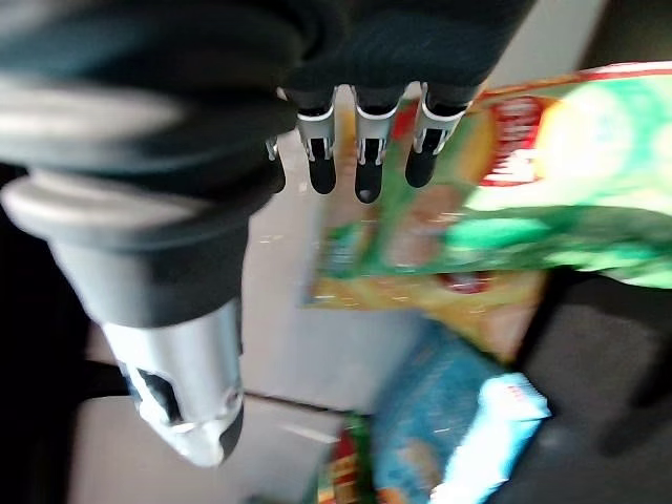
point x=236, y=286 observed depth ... 3 in
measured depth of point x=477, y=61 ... 3 in
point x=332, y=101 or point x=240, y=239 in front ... Point x=240, y=239
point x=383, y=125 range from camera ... 6 in
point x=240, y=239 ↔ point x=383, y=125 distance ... 4 in
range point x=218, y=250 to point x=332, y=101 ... 4 in
